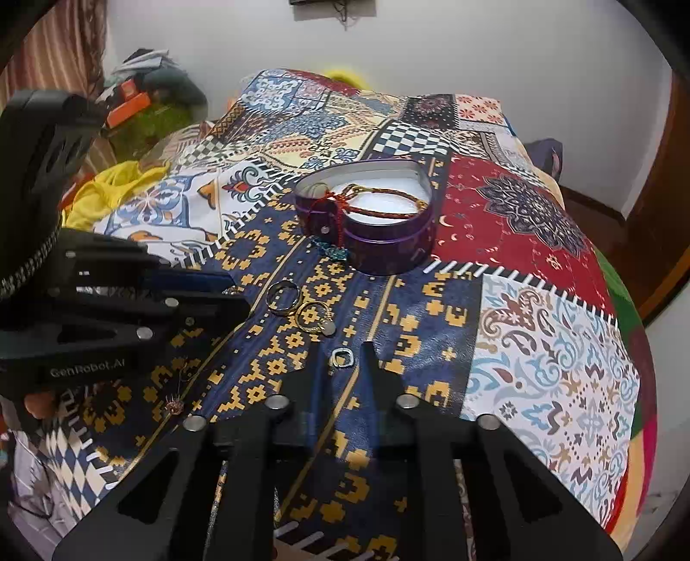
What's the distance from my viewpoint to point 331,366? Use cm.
roughly 12.3 cm
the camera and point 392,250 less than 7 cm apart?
no
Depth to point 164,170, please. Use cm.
roughly 53.4 cm
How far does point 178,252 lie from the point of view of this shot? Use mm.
roughly 169 mm
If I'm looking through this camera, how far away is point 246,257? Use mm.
roughly 183 mm
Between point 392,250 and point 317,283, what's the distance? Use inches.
roughly 1.9 in
